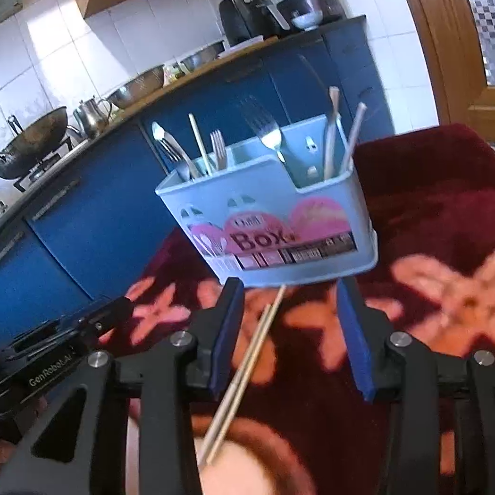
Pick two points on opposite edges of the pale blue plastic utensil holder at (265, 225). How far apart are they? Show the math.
Actual span ~ 15.8 cm
Edges: (242, 141), (291, 284)
Span in pixels = sqrt((291 - 242)**2 + (284 - 141)**2) = 151 px
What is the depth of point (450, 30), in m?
1.019
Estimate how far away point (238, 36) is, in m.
1.107
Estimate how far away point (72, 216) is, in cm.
55.5
